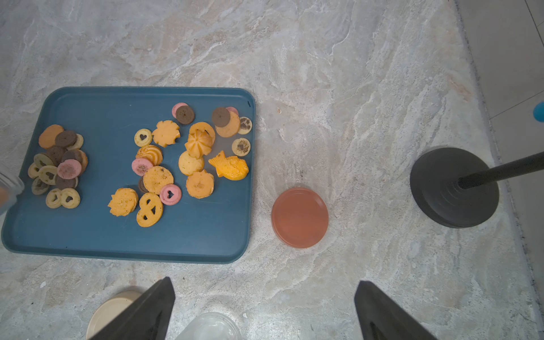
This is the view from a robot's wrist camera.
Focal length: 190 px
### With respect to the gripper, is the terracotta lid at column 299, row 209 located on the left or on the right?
Right.

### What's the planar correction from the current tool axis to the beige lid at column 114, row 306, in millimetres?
Left: 212 mm and down: 181 mm.

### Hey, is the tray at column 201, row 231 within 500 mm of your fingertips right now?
Yes.

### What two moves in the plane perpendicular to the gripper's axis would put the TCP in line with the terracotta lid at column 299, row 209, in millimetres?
Right: 50 mm and down: 72 mm.

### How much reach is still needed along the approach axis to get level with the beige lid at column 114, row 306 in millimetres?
103 mm.

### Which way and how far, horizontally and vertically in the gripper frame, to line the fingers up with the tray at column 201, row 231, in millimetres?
Left: 97 mm and down: 109 mm.

